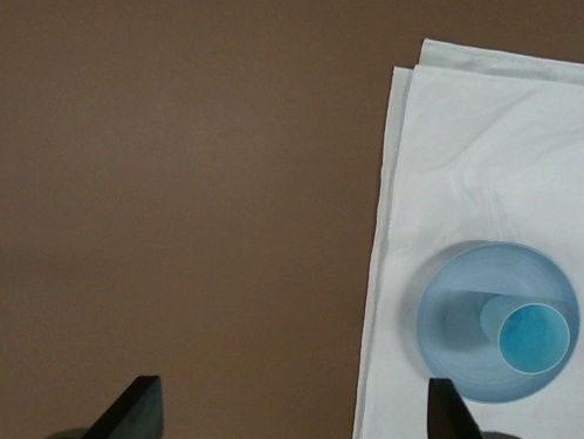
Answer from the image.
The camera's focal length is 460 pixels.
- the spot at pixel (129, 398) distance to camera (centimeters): 13.4
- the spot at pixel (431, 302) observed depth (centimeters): 53.6
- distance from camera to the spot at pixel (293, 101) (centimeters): 54.5
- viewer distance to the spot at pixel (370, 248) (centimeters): 54.8
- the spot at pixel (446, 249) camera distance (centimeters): 53.7
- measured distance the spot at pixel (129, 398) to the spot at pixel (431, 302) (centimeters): 45.9
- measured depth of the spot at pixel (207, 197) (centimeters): 56.2
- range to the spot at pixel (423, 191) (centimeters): 53.5
